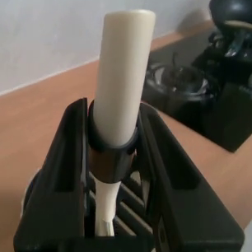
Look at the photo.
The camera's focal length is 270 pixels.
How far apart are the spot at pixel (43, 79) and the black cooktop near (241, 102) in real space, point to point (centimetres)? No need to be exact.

51 cm

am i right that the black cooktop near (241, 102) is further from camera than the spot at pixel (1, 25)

Yes

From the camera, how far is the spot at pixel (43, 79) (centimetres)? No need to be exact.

70 cm

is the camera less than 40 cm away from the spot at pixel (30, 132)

No

